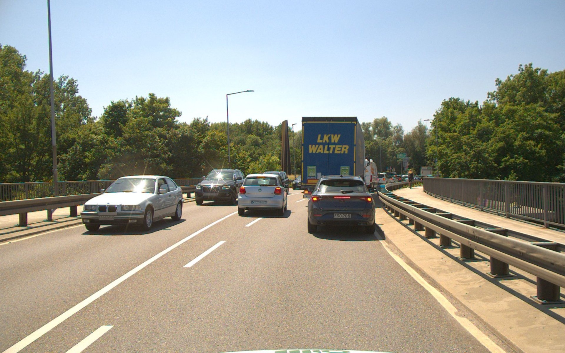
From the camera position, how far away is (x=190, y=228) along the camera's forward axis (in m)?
12.6

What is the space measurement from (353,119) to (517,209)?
10.4 meters

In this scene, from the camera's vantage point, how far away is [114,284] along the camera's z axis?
6.35 m

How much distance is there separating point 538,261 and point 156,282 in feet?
15.6

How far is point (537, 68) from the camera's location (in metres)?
68.2

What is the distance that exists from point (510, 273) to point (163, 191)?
9.72 meters

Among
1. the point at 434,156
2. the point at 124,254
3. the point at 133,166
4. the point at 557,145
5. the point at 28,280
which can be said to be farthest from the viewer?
the point at 434,156

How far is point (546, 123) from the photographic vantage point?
56689mm

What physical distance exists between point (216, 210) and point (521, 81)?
64.9m

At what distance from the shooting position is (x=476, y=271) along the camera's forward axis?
675 centimetres

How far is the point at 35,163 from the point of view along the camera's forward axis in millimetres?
52608

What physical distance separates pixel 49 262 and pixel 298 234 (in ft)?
18.7

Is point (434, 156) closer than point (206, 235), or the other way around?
point (206, 235)

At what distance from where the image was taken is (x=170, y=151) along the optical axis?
1643 inches

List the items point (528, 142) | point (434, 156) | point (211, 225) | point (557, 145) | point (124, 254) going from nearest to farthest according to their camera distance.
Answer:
point (124, 254) → point (211, 225) → point (528, 142) → point (557, 145) → point (434, 156)

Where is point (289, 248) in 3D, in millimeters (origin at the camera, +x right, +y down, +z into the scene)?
(48, 1428, 9488)

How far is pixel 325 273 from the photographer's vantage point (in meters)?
7.24

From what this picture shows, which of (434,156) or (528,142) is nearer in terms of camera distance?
(528,142)

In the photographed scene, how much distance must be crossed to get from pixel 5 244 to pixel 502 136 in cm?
5288

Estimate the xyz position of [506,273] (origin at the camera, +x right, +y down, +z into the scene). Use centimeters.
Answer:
(297, 129, 645)

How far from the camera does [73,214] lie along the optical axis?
1501cm

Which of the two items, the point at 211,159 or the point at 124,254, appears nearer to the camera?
the point at 124,254

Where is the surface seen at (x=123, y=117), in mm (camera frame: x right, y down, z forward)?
(-15198, -4953, 44062)
